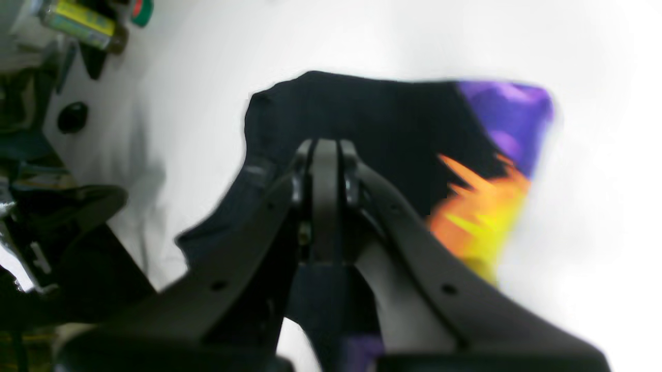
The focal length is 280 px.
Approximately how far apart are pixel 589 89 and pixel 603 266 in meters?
0.091

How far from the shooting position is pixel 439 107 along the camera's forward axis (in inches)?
7.38

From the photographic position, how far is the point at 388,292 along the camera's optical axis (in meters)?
0.077

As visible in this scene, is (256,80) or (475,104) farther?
(256,80)

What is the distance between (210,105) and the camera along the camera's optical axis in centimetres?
33.9

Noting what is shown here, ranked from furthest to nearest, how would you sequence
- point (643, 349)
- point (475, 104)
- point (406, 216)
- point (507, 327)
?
point (475, 104), point (643, 349), point (406, 216), point (507, 327)

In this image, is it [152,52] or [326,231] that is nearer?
[326,231]

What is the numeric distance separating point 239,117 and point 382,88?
165 mm

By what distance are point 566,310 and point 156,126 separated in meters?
0.478

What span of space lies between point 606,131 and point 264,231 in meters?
0.175

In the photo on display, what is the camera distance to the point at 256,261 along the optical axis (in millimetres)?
65

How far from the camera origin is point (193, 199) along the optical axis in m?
0.332

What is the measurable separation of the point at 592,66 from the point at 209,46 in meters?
0.377

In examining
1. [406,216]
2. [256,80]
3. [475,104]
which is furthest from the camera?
[256,80]

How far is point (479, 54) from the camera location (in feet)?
0.594

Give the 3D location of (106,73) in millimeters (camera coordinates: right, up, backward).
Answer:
(-441, 222, -550)

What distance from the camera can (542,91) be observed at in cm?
15.8

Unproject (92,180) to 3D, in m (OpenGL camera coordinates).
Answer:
(-0.437, 0.012, -0.514)

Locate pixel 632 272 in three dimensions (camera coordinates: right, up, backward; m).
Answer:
(0.140, -0.040, -0.129)

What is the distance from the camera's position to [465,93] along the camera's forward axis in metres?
0.180

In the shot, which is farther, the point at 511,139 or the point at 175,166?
the point at 175,166

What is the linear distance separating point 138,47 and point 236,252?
57.0 centimetres

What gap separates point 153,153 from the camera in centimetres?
40.2
